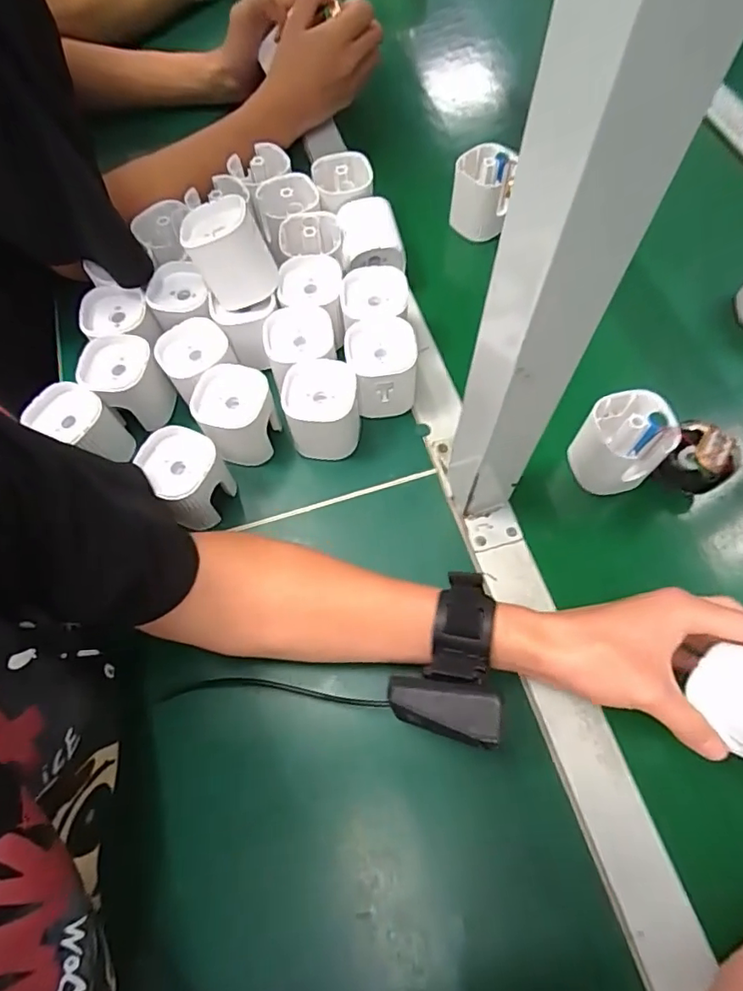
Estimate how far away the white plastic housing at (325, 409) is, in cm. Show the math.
Edge pixels: (322, 358), (322, 461)
Real size ≈ 8.1 cm
Size in pixels = 461 − 358 = 103 px
Focal length ≈ 550 px
Depth = focal length × real size ÷ size in pixels = 550 × 8.1 ÷ 103 = 43.3 cm
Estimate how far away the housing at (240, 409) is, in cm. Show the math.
Edge pixels: (235, 364), (235, 464)
Real size ≈ 8.0 cm
Size in pixels = 464 − 364 = 100 px
Depth = focal length × real size ÷ size in pixels = 550 × 8.0 ÷ 100 = 44.0 cm
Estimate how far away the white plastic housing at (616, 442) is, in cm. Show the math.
Edge pixels: (577, 483), (663, 398)
Real size ≈ 9.2 cm
Size in pixels = √((663 − 577)² + (483 − 398)²) = 121 px
Depth = focal length × real size ÷ size in pixels = 550 × 9.2 ÷ 121 = 41.8 cm
